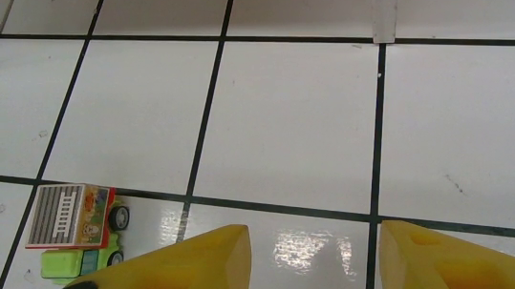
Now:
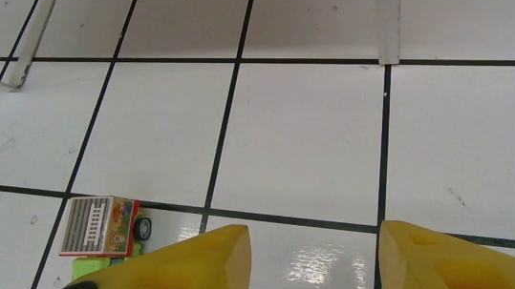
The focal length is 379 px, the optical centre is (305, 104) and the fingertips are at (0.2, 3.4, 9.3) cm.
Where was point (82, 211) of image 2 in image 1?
[51, 200]
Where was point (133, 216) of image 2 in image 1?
[108, 205]
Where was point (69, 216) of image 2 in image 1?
[36, 206]
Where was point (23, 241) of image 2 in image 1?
out of view
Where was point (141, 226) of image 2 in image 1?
[118, 215]
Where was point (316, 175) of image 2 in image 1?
[306, 160]
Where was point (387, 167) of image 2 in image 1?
[381, 153]
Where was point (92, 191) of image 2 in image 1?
[64, 178]
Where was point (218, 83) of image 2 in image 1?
[201, 62]
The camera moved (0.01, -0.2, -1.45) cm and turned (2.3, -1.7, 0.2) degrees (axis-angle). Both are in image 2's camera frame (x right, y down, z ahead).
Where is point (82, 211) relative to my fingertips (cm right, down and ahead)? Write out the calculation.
Same point in image 1: (51, 200)
Lens distortion: small
Corrected for the turn = (51, 200) rotated by (-2.3, 1.7, -0.2) degrees = (65, 215)
Disparity in x = 65 - 82 = -17 px
Pixels from centre = 65 - 305 = -240 px
Depth = (focal length × move right - pixels from centre × move ahead) / disparity = (379 × 0.01 - (-240) × (-1.45)) / (-17) = (3.79 - 348) / (-17) = -344.21 / (-17) = 20.2 cm
Right of the camera ≈ -12.0 cm
Down from the camera ≈ 5.8 cm
From the fingertips = (right, down, depth) - fingertips = (-12.0, 5.8, 20.2) - (0.2, 3.4, 9.3) = (-12.2, 2.4, 10.9) cm
Between the fingers? no
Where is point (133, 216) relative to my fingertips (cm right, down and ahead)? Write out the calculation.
Same point in image 1: (108, 205)
Lens distortion: small
Corrected for the turn = (108, 205) rotated by (-2.3, 1.7, -0.2) degrees = (120, 221)
Disparity in x = 120 - 133 = -13 px
Pixels from centre = 120 - 305 = -185 px
Depth = (focal length × move right - pixels from centre × move ahead) / disparity = (379 × 0.01 - (-185) × (-1.45)) / (-13) = (3.79 - 268.25) / (-13) = -264.46 / (-13) = 20.3 cm
Right of the camera = (x - centre x) × depth / focal length = (133 - 305) × 20.3 / 379 = -9.2 cm
Down from the camera = (y - centre y) × depth / focal length = (216 - 104) × 20.3 / 379 = 6.0 cm
From the fingertips = (right, down, depth) - fingertips = (-9.2, 6.0, 20.3) - (0.2, 3.4, 9.3) = (-9.4, 2.6, 11.0) cm
Between the fingers? no
